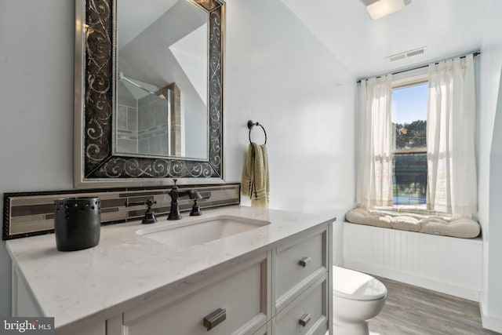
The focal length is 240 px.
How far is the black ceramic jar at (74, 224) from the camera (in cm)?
60.8
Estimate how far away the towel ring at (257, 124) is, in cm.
156.1
